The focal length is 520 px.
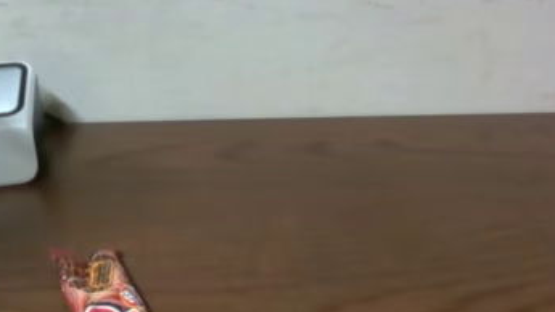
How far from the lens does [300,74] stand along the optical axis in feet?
1.96

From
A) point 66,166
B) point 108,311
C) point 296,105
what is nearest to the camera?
point 108,311

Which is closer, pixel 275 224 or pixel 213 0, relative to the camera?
pixel 275 224

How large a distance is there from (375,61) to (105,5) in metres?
0.30

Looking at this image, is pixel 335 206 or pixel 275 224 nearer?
pixel 275 224

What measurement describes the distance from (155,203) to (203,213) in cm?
4.6

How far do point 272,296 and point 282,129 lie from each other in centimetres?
27.1

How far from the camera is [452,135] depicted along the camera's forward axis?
58.6cm

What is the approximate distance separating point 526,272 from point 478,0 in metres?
0.32

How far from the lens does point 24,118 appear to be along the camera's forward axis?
45.0cm

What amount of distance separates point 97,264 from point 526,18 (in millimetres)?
510

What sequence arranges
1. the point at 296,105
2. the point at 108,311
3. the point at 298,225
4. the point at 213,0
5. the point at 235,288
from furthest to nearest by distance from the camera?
the point at 296,105 > the point at 213,0 > the point at 298,225 > the point at 235,288 > the point at 108,311

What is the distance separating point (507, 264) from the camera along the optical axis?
391 mm

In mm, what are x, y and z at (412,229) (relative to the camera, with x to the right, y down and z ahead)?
(105, 59, 428)

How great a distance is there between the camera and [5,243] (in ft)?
1.27

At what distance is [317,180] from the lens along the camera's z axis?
0.49 metres

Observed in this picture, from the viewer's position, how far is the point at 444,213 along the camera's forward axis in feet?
1.47

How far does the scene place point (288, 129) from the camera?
0.59m

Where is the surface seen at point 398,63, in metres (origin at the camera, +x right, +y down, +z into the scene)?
(0.129, -0.100, 0.603)

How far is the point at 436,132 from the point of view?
0.59 meters

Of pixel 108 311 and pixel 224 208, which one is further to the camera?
pixel 224 208

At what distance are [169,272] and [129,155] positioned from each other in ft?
0.65

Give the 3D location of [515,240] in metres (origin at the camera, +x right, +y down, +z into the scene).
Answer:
(0.179, 0.065, 0.417)
